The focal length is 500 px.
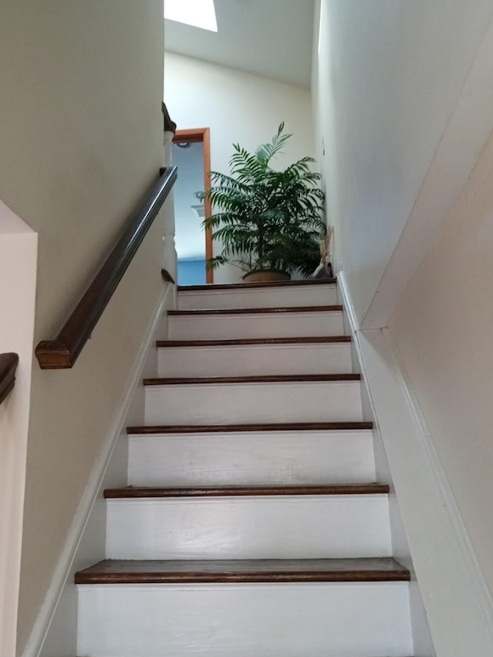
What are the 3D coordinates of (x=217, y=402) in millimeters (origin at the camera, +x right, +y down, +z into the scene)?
(-117, 295, 1972)

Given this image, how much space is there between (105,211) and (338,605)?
4.54 ft

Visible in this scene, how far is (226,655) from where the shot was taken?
1.22 meters

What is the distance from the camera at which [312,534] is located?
4.83 ft

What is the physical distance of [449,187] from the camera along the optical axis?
1.03m

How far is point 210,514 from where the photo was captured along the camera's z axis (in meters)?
1.51

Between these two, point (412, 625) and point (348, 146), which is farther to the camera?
point (348, 146)

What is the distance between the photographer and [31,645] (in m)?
1.07

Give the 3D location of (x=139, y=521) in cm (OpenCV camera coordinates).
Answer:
(-33, 59, 152)

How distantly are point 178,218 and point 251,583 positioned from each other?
582 centimetres

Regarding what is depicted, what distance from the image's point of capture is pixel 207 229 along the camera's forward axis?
4181mm

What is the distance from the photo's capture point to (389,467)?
143 cm

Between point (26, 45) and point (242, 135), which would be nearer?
point (26, 45)

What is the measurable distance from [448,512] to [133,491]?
0.90 meters

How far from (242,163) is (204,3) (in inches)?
62.3

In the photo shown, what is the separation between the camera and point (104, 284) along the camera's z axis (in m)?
1.41

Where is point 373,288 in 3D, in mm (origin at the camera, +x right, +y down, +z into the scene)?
(424, -133, 1658)

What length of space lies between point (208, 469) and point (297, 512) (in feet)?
1.21

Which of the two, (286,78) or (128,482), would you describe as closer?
(128,482)

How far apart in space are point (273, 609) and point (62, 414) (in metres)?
0.74

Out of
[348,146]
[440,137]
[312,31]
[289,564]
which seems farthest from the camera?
[312,31]

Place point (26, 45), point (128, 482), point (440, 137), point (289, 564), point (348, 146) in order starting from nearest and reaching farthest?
point (440, 137)
point (26, 45)
point (289, 564)
point (128, 482)
point (348, 146)

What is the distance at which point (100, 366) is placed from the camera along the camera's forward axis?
5.25ft
